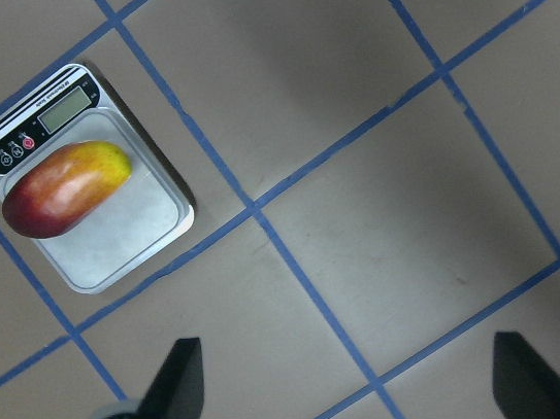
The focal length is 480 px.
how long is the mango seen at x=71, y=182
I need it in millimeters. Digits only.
116
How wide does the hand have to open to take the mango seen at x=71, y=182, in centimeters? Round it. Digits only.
6
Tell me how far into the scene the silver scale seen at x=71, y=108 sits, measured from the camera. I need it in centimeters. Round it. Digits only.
48
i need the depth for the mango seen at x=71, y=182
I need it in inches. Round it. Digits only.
16
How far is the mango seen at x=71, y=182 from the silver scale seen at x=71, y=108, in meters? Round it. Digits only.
0.10
